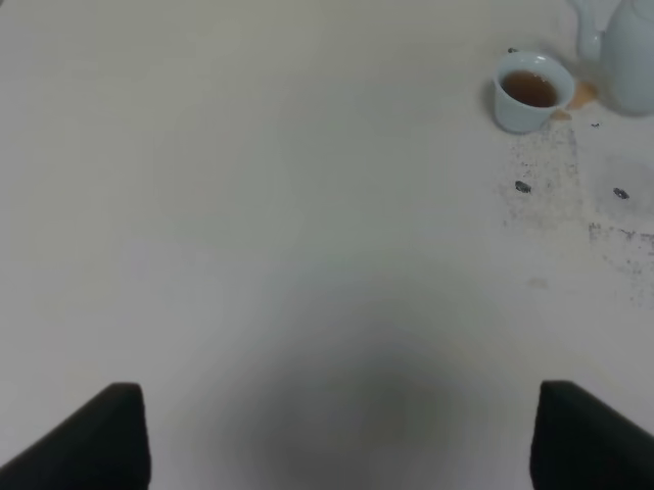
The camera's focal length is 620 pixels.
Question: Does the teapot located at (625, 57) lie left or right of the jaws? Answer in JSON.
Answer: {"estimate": "right"}

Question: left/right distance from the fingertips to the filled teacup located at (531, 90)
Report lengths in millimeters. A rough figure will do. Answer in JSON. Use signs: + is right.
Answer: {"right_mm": 149}

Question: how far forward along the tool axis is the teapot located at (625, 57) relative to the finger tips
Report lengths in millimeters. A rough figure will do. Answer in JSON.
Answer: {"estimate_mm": 379}

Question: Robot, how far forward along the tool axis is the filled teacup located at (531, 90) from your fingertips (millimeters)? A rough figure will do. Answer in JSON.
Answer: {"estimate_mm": 378}

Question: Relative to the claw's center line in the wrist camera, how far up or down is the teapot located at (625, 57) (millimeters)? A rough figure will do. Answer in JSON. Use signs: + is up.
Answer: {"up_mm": 24}

